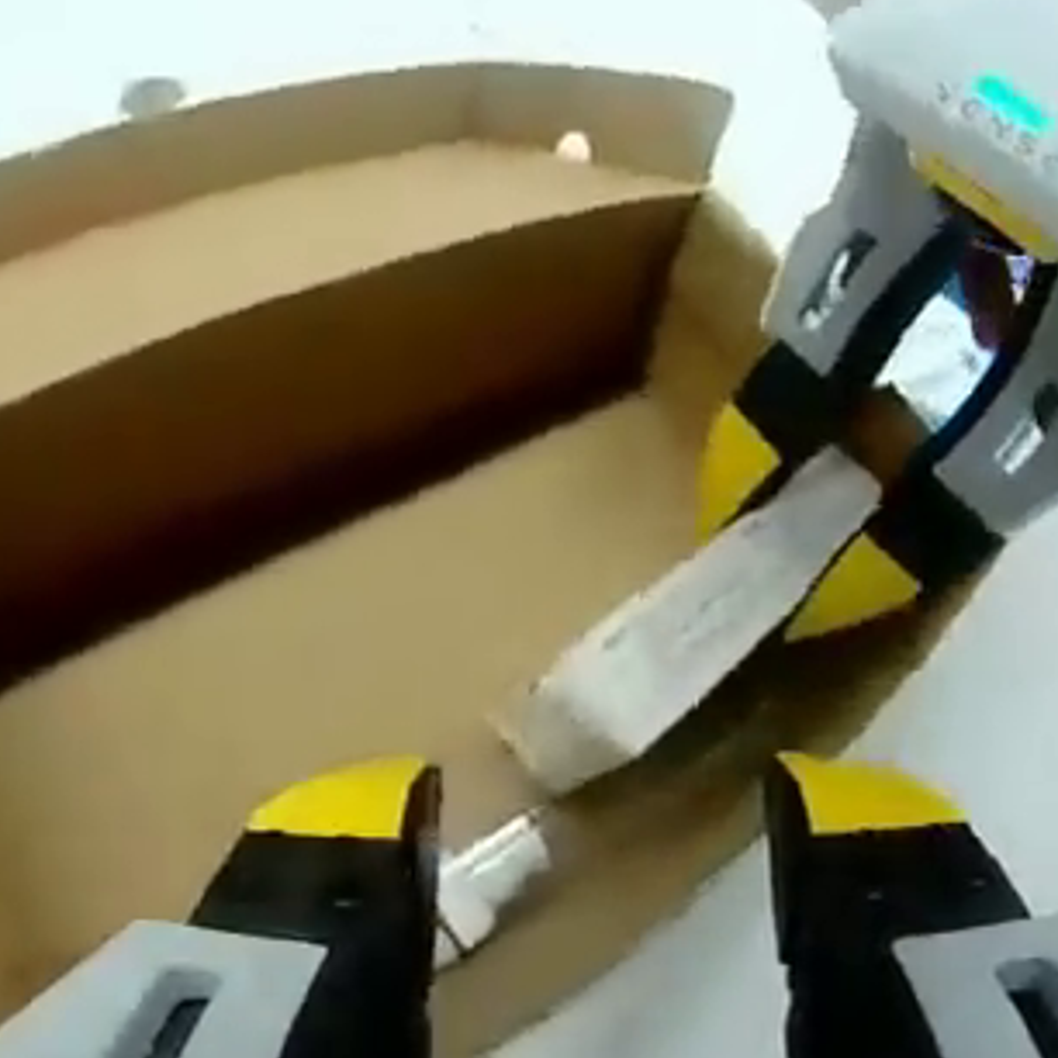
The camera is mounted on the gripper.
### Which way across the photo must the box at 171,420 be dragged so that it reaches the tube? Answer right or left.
right

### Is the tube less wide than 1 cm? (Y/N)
N

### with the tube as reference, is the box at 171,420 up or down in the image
up

